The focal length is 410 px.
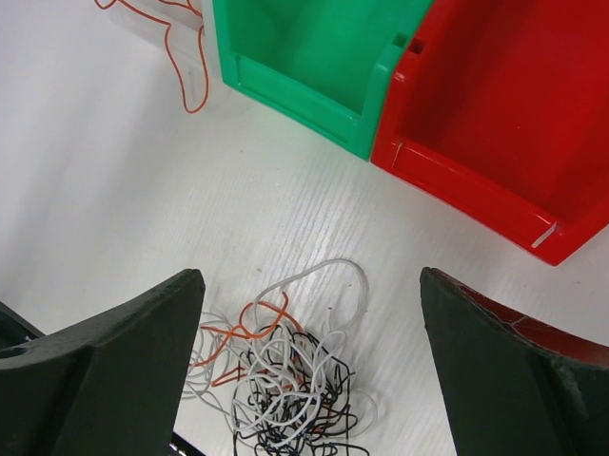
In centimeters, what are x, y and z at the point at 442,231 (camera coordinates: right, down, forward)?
(8.9, 0.2, 26.5)

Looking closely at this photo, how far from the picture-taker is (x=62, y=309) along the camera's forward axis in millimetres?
374

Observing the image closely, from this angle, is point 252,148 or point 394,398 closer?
point 394,398

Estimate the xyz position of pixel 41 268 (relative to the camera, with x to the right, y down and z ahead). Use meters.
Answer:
(-0.244, 0.038, 0.384)

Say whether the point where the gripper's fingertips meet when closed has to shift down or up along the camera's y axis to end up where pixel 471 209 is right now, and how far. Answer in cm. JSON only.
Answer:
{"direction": "up", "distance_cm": 2.8}

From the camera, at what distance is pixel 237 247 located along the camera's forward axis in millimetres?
315

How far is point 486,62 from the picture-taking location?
0.845 ft

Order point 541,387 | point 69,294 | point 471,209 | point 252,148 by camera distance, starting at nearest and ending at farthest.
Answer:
1. point 541,387
2. point 471,209
3. point 252,148
4. point 69,294

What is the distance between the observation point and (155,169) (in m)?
0.344

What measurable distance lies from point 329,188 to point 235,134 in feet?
0.290

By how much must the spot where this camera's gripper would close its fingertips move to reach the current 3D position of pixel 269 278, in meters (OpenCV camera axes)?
(-0.027, 0.020, 0.155)

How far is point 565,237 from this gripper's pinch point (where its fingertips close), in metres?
0.139

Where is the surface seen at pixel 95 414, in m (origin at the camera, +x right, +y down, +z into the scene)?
(-0.040, 0.035, 0.078)

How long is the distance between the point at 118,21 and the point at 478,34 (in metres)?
0.300

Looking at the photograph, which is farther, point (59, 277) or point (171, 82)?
point (59, 277)

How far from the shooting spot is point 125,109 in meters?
0.357

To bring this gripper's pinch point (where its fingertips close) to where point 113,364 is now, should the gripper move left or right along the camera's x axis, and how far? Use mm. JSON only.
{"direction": "left", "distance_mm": 41}

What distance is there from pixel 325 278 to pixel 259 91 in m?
0.135

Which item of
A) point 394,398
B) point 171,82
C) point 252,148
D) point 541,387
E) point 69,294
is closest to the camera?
point 541,387

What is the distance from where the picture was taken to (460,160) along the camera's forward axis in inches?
10.26

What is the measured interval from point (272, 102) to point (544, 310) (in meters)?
0.215

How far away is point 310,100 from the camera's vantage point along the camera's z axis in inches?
9.93

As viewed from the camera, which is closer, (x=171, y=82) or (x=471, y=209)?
(x=471, y=209)

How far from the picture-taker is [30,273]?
38.9 cm

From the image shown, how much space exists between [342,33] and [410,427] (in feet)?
0.897

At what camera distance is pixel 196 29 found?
325 mm

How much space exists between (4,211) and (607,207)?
48.3cm
